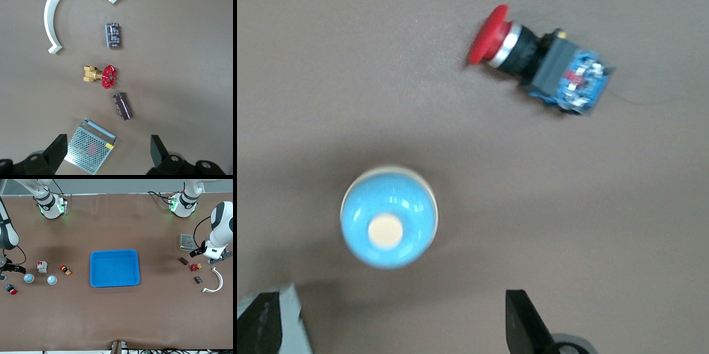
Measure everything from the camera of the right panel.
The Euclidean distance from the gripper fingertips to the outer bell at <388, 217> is 61mm.
